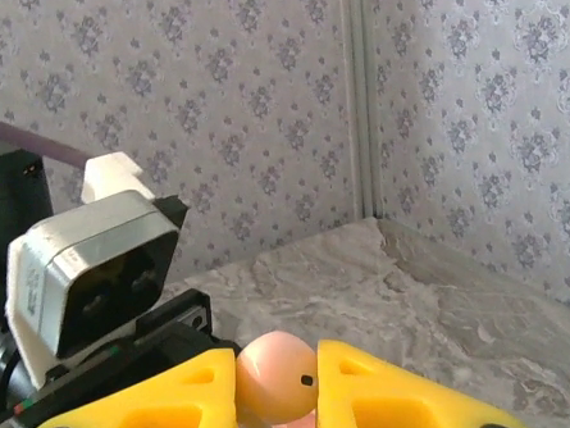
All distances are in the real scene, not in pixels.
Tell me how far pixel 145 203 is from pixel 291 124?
66.6 centimetres

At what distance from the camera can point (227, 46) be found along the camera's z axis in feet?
2.37

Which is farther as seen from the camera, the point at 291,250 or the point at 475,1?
the point at 291,250

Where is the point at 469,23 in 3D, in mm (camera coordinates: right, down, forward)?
(235, -243, 627)

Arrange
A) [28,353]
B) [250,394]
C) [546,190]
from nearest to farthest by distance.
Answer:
[250,394]
[28,353]
[546,190]

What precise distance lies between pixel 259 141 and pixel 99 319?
0.65 meters

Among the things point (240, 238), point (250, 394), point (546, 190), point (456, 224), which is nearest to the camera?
point (250, 394)

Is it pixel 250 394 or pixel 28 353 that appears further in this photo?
pixel 28 353

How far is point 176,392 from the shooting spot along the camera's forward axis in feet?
0.24

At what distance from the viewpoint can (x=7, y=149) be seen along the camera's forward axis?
20.7cm

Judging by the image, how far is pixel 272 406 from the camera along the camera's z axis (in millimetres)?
85

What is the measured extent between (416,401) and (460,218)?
70.4cm

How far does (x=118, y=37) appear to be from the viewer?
0.65m

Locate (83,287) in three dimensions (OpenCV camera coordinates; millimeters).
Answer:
(-56, 20, 138)

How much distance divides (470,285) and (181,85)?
477 mm

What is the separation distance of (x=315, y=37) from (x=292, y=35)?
4.2cm

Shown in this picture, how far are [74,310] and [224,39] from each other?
0.64 meters

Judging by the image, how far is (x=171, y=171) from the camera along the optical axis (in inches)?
29.10

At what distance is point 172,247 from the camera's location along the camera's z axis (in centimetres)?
16.3

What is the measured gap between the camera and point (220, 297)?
684 millimetres

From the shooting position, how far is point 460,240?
29.45 inches

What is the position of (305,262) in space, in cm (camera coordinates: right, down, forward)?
(3.0, 7.0, 75.1)

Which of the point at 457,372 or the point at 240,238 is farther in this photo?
the point at 240,238
